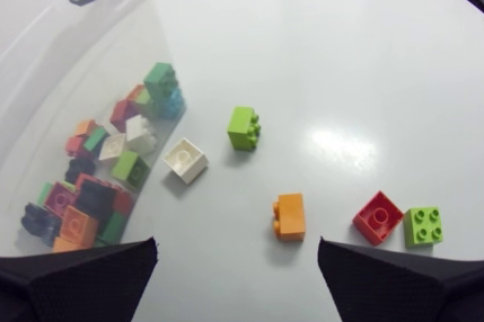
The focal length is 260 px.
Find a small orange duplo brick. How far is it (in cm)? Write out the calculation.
Location: (288, 208)
Opposite edges: (275, 217), (304, 217)
Span in pixels = 304 - 275 = 29 px
Real span ≈ 2.1 cm
Depth = focal length * real span / span in pixels = 260 * 2.1 / 29 = 18.8 cm
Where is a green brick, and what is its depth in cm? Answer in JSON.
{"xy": [421, 221], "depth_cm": 17.3}
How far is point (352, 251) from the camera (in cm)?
7.7
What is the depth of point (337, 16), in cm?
33.7
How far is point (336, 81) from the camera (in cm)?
27.5
